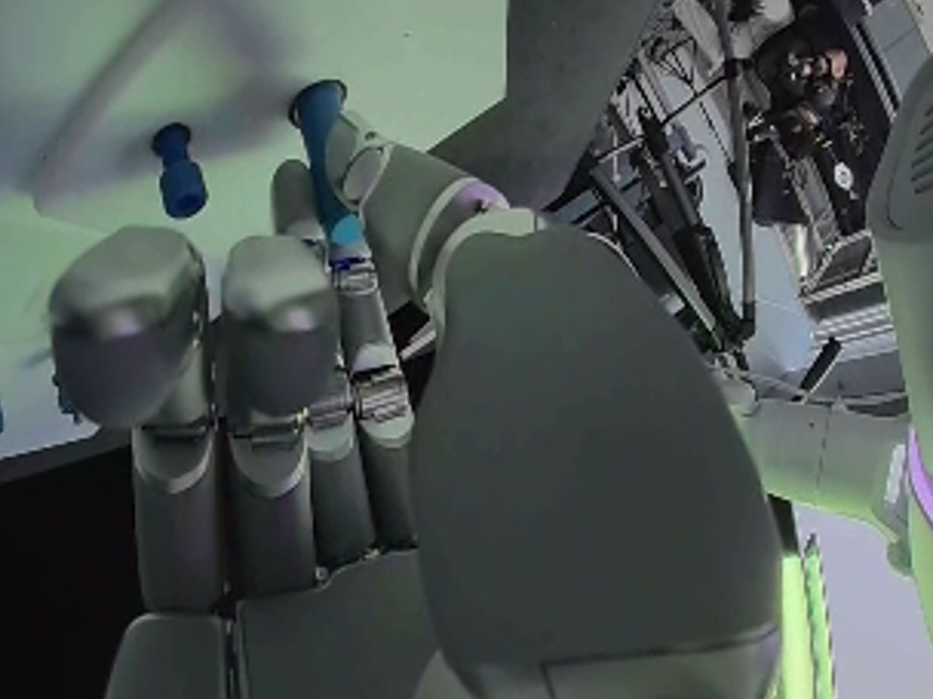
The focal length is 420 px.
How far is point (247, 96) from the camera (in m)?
0.11
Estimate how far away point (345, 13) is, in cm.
10.8
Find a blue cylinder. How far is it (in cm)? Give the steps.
Location: (182, 191)
Edges: (166, 125), (189, 215)
Size in pixels = sqrt((189 - 166)**2 + (215 - 125)**2) = 93 px
Actual size ~ 2.3 cm
Depth = focal length * actual size / size in pixels = 420 * 2.3 / 93 = 10.4 cm
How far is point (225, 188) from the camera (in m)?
0.14
